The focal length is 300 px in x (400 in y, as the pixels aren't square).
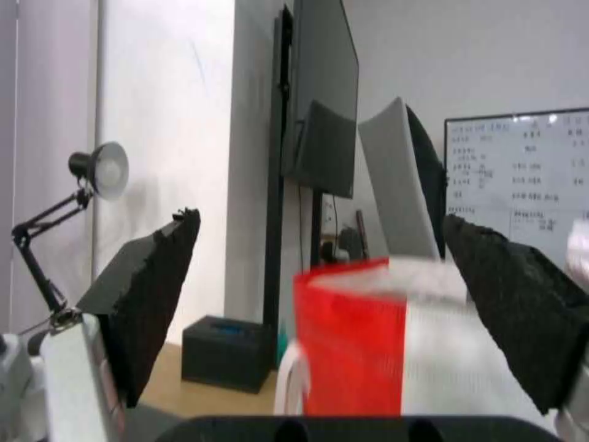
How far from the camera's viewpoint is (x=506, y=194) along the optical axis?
2.32m

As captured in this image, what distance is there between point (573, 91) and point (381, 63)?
1.49m

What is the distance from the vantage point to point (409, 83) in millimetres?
2755

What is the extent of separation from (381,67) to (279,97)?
7.523ft

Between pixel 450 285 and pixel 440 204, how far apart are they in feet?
4.83

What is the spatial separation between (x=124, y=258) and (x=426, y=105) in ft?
9.79

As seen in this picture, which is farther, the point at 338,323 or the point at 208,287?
the point at 208,287

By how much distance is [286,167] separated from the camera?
786 millimetres

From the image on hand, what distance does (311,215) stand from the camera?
56.89 inches

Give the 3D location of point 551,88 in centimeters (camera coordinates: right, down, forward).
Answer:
(204.2, -77.8, 234.5)

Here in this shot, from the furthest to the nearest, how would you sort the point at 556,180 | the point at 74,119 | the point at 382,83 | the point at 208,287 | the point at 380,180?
the point at 382,83 > the point at 556,180 > the point at 380,180 > the point at 74,119 > the point at 208,287

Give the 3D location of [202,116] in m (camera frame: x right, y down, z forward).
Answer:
(-0.283, -0.232, 0.897)

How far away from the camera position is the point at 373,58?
2880mm

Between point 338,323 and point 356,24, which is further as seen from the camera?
point 356,24

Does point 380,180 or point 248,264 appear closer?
point 248,264

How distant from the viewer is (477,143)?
2.38 m

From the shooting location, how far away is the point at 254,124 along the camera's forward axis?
980mm

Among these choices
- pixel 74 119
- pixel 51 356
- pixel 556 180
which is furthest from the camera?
pixel 556 180

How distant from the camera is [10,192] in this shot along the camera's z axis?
112.1 centimetres

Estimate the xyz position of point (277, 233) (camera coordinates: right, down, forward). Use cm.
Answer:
(-5.7, 3.4, 94.8)

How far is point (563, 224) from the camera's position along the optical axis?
7.220 ft

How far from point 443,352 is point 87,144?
121.0 centimetres

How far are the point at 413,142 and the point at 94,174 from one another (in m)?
1.35
